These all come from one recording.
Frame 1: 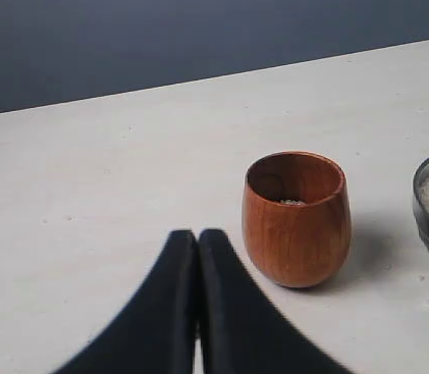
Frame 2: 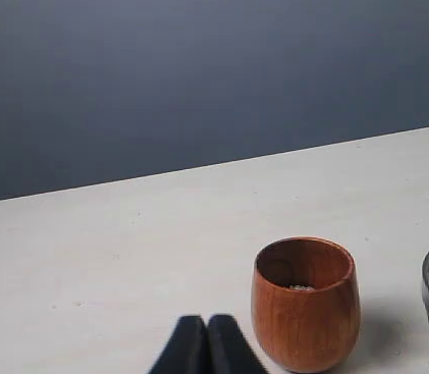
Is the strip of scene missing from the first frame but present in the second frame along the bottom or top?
top
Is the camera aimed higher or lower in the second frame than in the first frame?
higher
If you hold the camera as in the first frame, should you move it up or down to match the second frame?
up
